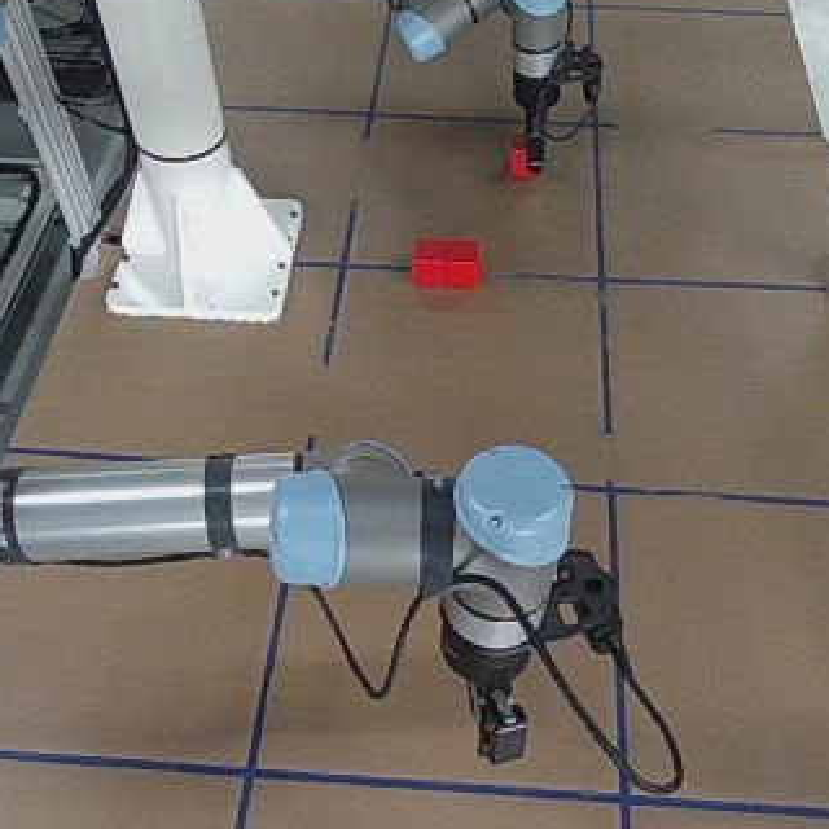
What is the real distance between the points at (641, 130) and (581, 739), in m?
1.143
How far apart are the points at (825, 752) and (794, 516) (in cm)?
31.4
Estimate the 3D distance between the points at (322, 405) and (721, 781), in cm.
69.9
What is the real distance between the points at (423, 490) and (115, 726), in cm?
61.2
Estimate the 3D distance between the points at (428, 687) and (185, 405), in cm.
53.7
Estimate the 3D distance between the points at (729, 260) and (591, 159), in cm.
31.5
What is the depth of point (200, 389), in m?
1.340
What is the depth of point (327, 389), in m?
1.339
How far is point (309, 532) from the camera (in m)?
0.603
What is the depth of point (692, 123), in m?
1.705
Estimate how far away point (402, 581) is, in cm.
62.3
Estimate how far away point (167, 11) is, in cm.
111.9
